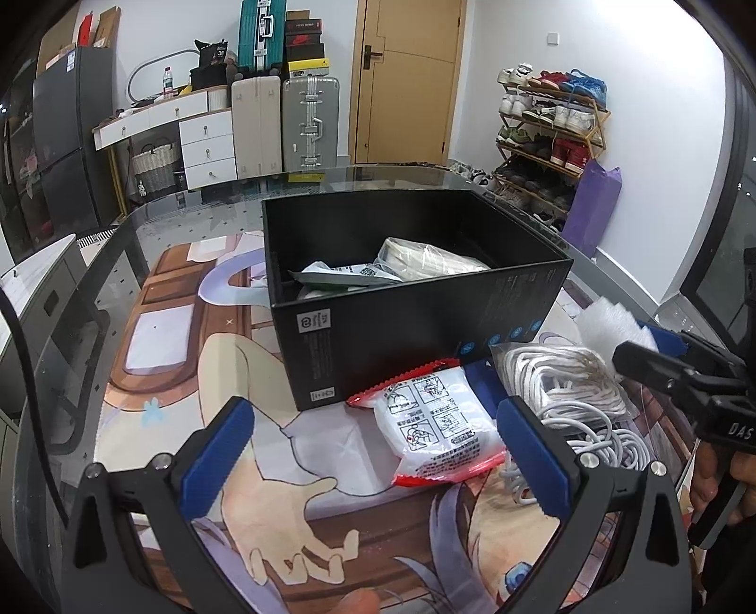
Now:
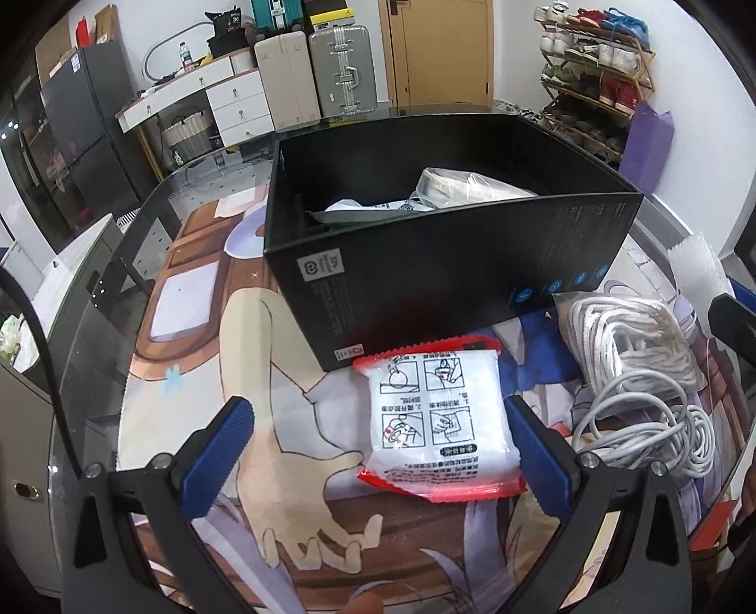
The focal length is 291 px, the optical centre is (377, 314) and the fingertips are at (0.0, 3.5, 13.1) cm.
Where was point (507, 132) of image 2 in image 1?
[460, 208]
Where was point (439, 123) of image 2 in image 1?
[402, 199]
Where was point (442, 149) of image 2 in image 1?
[403, 221]
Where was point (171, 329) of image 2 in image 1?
[148, 364]
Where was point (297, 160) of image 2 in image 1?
[280, 222]
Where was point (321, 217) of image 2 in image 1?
[299, 276]
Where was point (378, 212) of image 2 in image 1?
[348, 276]
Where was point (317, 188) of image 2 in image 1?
[294, 249]
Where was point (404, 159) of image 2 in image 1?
[369, 228]
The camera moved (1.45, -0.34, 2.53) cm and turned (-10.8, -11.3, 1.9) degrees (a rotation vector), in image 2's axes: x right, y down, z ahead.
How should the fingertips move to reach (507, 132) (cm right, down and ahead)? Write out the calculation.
In image 1: (460, 208)
Lens distortion: too large to triangulate
Depth by eye ≈ 17.0 cm
Right of the camera ≈ 9.8 cm
Down from the camera ≈ -13.6 cm
Offset = (right, down, depth) − fingertips = (9.8, -13.6, 17.0) − (0.0, 3.5, 13.1) = (9.8, -17.1, 3.9) cm
Would the fingertips close on that exact spot? no
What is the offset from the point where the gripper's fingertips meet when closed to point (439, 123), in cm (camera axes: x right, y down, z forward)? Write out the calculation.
In image 1: (402, 199)
Lens distortion: too large to triangulate
Depth by eye ≈ 16.1 cm
Right of the camera ≈ 4.2 cm
Down from the camera ≈ -12.7 cm
Offset = (right, down, depth) − fingertips = (4.2, -12.7, 16.1) − (0.0, 3.5, 13.1) = (4.2, -16.2, 3.0) cm
Would the fingertips close on that exact spot? no
